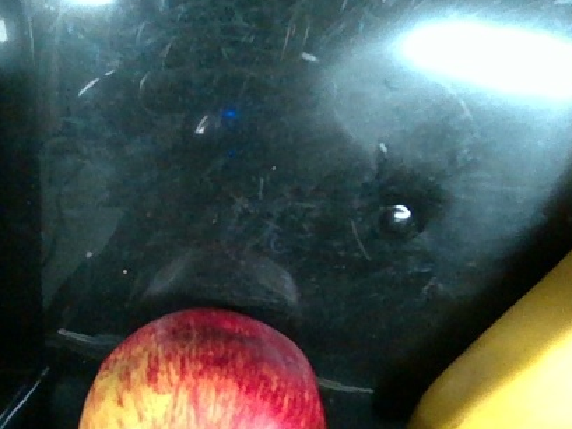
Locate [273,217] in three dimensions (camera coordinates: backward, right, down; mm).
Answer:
(-171, -4, 1)

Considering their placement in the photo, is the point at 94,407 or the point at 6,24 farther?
the point at 6,24

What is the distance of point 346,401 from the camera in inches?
7.30

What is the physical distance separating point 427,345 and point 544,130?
0.247 feet

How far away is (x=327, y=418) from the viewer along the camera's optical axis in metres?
0.19

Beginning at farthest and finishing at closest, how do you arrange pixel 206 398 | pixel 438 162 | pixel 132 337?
pixel 438 162 > pixel 132 337 > pixel 206 398

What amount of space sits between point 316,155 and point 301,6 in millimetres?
42

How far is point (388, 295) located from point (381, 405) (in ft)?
0.13

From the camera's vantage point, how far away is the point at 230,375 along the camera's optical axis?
0.12 m

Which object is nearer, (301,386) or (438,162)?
(301,386)

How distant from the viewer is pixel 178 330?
13.9 cm

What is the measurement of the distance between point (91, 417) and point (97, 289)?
58mm

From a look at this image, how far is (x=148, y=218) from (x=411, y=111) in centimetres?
8.6

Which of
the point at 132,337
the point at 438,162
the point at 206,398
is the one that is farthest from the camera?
the point at 438,162

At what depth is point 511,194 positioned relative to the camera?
173 mm

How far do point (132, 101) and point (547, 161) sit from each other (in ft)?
0.41

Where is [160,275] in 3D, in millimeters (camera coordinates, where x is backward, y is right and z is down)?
(-173, -41, 20)

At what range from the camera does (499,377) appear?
0.15 metres

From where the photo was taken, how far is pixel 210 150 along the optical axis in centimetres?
16.6

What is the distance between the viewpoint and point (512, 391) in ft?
0.49

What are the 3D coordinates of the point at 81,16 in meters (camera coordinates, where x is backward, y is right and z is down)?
(-0.156, -0.059, -0.057)

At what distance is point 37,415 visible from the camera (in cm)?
18.2

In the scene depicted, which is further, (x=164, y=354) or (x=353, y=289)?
(x=353, y=289)
